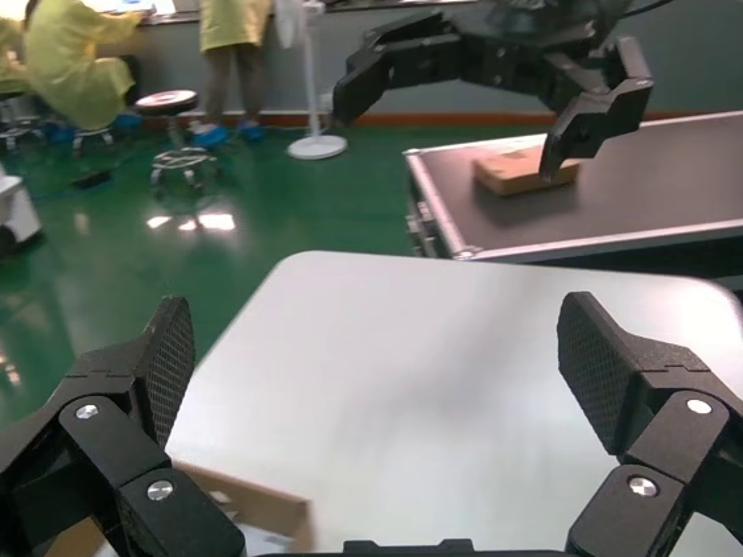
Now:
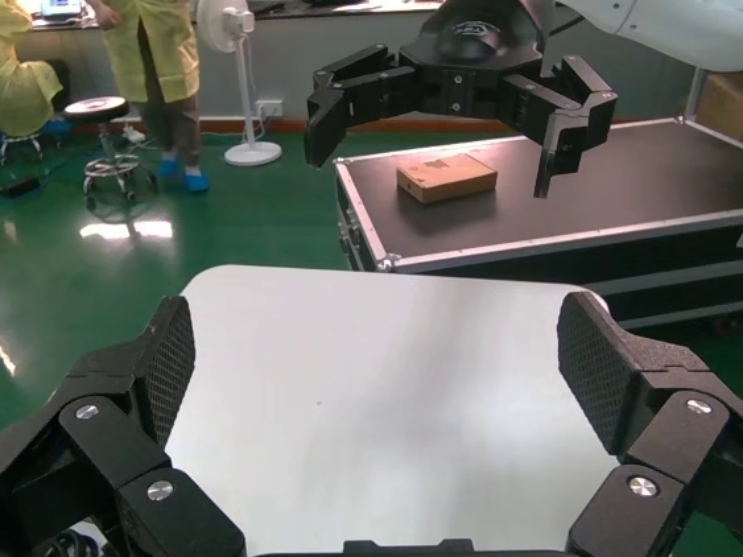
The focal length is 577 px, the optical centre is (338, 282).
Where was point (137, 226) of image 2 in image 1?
[202, 218]
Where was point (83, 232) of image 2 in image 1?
[151, 224]
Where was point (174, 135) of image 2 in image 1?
[240, 129]
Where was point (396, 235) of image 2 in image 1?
[473, 228]
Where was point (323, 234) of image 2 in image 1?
[391, 226]
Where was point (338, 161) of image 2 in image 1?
[410, 152]
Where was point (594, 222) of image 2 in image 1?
[688, 217]
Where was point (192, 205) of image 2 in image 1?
[256, 197]
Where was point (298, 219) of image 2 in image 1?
[363, 213]
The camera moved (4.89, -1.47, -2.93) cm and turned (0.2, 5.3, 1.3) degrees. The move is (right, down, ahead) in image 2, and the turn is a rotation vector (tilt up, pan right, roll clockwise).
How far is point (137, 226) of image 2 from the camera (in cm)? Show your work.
In image 1: (202, 218)
Lens distortion: small
Without the rotation = (202, 218) rotated by (-0.2, -5.3, -1.3) degrees = (143, 222)
Disparity in x = 143 − 137 = 6 px, too small to triangulate
Depth ≈ 271.2 cm
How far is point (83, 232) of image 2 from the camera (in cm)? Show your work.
In image 1: (151, 224)
Lens distortion: small
Without the rotation = (151, 224) rotated by (-0.2, -5.3, -1.3) degrees = (89, 229)
Disparity in x = 89 − 83 = 6 px, too small to triangulate
Depth ≈ 265.7 cm
